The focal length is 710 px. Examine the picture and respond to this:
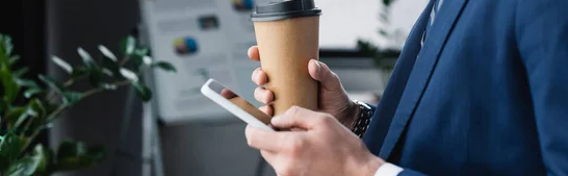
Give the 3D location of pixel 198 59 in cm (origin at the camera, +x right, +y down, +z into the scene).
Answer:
(-39, -13, 319)

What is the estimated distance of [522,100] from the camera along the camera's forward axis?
79 cm

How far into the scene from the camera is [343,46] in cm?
478

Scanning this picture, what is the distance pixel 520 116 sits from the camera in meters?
0.79

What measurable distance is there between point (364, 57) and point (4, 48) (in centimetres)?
341

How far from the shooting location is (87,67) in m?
1.92

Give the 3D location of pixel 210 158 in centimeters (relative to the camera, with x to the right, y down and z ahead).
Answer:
(-41, 39, 394)

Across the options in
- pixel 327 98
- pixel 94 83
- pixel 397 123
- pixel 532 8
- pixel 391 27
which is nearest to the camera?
pixel 532 8

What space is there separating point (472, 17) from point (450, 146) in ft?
0.52

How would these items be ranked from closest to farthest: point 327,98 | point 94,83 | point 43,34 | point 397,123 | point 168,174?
point 397,123 < point 327,98 < point 94,83 < point 43,34 < point 168,174

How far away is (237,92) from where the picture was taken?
126 inches

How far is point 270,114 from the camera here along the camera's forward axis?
36.4 inches

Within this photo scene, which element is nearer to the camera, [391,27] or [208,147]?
[208,147]

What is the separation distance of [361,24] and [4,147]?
12.7 ft

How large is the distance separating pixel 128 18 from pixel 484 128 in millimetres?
2746

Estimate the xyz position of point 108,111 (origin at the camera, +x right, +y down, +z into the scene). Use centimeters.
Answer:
(-83, 11, 334)

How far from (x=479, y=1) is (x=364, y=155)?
218mm

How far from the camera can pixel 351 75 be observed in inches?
189

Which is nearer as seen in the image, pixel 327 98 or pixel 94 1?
pixel 327 98

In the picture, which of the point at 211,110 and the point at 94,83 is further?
the point at 211,110

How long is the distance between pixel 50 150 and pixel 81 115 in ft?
4.13

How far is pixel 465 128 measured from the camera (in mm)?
833

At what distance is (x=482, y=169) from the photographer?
0.84 m
